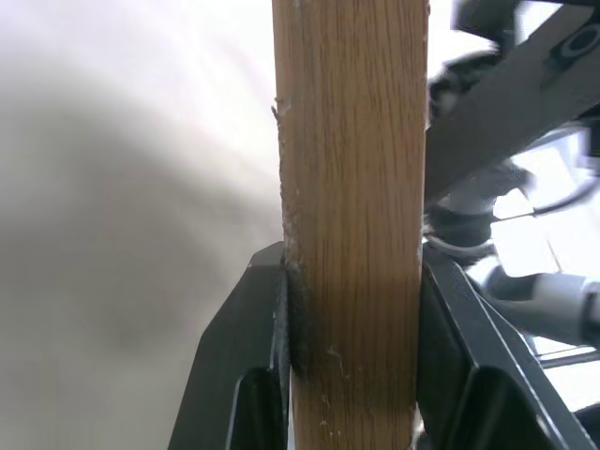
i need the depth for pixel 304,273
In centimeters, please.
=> About 7.2 cm
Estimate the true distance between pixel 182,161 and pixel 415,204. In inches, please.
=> About 6.0 in
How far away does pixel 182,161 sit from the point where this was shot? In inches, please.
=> About 7.6 in
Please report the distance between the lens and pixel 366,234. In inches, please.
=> About 2.7 in
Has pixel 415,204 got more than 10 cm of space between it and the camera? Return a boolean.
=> False
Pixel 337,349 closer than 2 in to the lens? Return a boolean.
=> False
